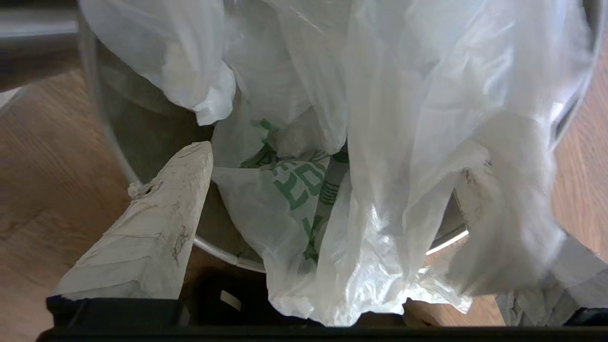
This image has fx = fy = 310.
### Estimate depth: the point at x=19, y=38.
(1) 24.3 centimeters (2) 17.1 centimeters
1

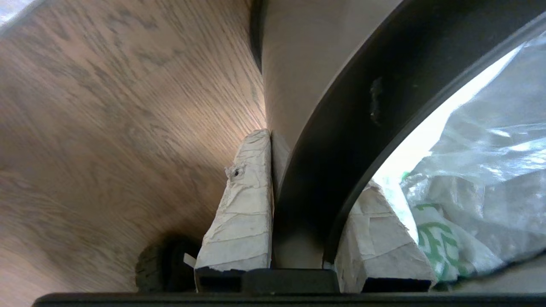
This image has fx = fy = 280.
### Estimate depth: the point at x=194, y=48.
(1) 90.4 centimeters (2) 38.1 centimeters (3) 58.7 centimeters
2

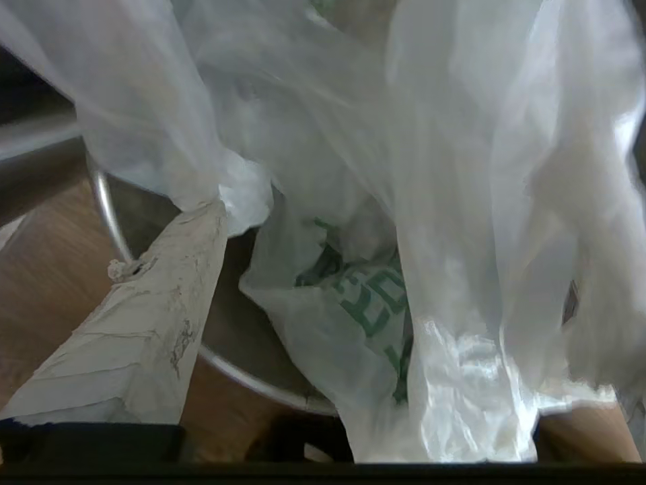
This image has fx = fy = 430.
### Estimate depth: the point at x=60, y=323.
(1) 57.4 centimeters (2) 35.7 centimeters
1

